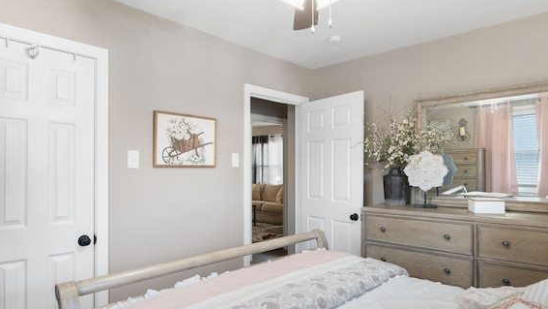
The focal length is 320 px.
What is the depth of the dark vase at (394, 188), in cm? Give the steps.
Endpoints: (395, 167), (395, 205)
Actual size ≈ 33.5 cm
Size in the image = 205 - 167 = 38 px
Depth = focal length × actual size / size in the image = 320 × 33.5 / 38 = 282.1 cm
